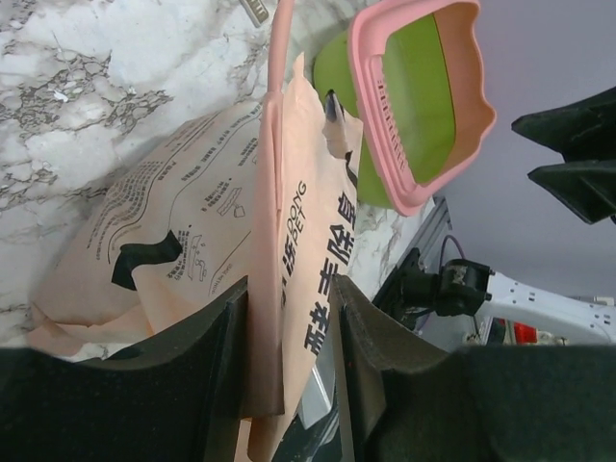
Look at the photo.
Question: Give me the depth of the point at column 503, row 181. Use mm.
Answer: 799 millimeters

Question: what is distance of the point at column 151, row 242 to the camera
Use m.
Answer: 0.208 meters

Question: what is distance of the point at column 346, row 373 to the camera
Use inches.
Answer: 3.6 inches

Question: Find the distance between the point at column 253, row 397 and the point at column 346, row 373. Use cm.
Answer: 4.1 centimeters

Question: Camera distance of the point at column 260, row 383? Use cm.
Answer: 11.8 centimeters

